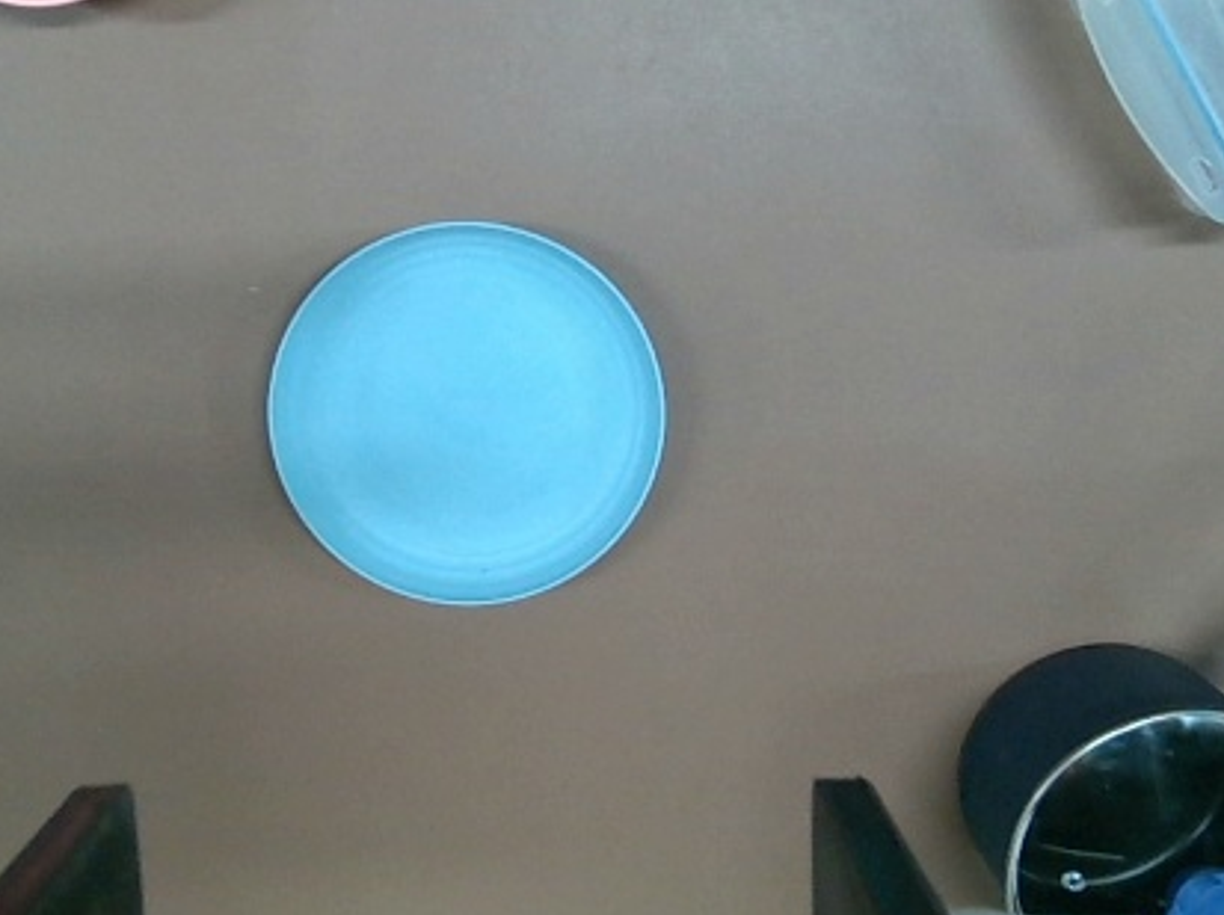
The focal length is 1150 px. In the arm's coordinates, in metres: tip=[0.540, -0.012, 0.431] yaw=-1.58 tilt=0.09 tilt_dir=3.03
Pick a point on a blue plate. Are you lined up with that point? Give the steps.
Blue plate: pixel (466, 377)
Where the gripper would land: (533, 323)
Gap right in the image ≈ -0.035 m
Gap up in the image ≈ -0.028 m
Image right, in the arm's axes = (cos(yaw), sin(yaw)) = (cos(-1.58), sin(-1.58)) = (-0.009, -1.000)
Image up, in the arm's axes = (-sin(yaw), cos(yaw)) = (1.000, -0.009)
Move = gap right × image right + gap up × image up = -0.035 × (-0.009, -1.000) + (-0.028) × (1.000, -0.009) = (-0.028, 0.035) m
New position = tip + move = (0.540, -0.012) + (-0.028, 0.035) = (0.512, 0.023) m
Length of the move = √((-0.028)² + 0.035²) = 0.045 m
Lined up (within 0.02 m)? 0.045 ≥ 0.02, so no
